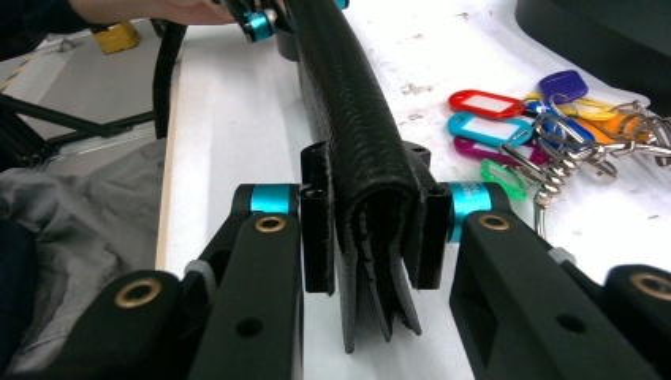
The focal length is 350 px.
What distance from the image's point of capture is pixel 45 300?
25.9 centimetres

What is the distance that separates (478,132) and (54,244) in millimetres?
342

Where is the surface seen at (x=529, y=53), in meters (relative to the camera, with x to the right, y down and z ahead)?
(0.140, -0.098, 0.246)

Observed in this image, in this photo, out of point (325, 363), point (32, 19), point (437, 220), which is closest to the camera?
point (437, 220)

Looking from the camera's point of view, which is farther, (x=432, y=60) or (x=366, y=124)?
(x=432, y=60)

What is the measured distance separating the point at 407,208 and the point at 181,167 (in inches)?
7.38

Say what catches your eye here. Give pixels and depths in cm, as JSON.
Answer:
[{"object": "wallet", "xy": [333, 87], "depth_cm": 12.1}]

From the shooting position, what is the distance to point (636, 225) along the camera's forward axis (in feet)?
0.489

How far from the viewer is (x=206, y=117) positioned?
0.863 ft

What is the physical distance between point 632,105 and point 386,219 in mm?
167

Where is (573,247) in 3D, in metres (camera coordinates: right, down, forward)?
(0.103, 0.025, 0.148)

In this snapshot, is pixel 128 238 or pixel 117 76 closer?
pixel 128 238

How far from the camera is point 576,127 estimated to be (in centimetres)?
17.4

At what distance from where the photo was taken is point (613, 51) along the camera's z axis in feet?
0.653

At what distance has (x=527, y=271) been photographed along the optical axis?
0.059m

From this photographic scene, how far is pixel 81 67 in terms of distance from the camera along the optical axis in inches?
79.81

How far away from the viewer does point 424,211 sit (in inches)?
3.30

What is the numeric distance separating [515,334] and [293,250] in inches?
1.55
